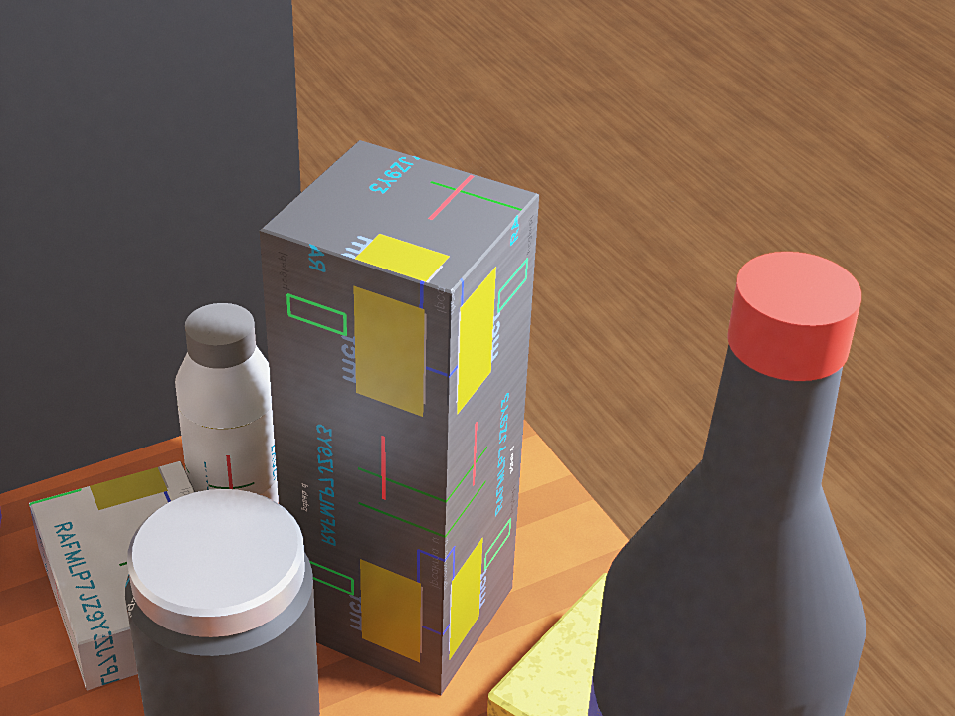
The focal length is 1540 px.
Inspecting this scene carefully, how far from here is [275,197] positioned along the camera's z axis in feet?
3.33

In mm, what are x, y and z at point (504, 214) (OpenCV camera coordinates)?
(10, -51, 550)

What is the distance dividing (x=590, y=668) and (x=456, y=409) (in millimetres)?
135

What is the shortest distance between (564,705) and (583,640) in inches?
1.35

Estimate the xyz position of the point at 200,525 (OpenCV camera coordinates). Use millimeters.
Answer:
(-104, 63, 574)

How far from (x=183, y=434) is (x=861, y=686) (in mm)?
1165

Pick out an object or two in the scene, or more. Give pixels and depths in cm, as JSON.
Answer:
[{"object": "bottle", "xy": [226, 404], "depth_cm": 67.6}, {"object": "jar", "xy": [223, 609], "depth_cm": 54.4}]

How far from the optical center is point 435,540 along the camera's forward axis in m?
0.59

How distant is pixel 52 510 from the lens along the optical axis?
68.3cm

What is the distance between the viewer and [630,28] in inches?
112.35

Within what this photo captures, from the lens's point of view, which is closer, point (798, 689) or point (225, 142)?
point (798, 689)

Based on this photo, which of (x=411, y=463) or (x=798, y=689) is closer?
(x=798, y=689)

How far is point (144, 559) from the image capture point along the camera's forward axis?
22.06 inches

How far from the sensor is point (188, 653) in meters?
0.55

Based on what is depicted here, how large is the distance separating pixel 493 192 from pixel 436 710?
0.22 meters

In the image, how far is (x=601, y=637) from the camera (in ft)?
1.47

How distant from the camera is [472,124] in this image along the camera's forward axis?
8.420 feet
